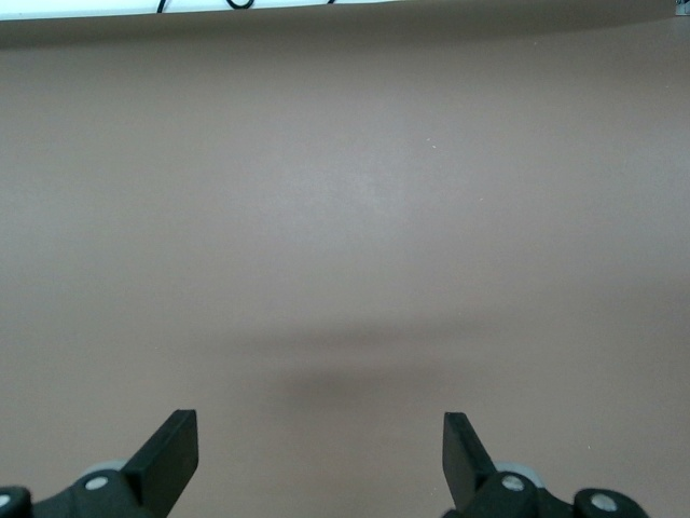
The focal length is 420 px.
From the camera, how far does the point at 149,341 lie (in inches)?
22.61

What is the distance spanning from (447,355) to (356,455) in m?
0.19

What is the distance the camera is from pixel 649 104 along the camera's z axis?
1.819ft

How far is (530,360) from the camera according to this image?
1.870ft

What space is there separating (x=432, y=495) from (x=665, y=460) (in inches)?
12.64

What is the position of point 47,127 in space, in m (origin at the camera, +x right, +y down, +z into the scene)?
(-0.410, -0.187, 0.568)

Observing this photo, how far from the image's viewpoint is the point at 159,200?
0.57m

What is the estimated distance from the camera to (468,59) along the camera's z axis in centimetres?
55.8

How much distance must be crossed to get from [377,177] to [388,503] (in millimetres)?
450

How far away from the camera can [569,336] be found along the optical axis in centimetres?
56.6

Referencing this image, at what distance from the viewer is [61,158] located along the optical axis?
0.57 m

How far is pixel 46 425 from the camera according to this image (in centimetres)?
58.1

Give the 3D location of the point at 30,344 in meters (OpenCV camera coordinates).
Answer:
(-0.442, 0.111, 0.578)

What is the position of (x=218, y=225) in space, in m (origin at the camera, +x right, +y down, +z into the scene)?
(-0.176, -0.054, 0.566)

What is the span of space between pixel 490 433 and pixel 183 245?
0.50m

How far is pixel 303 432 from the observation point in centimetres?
57.9

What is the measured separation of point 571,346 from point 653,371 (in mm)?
117

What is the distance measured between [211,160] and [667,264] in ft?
2.07
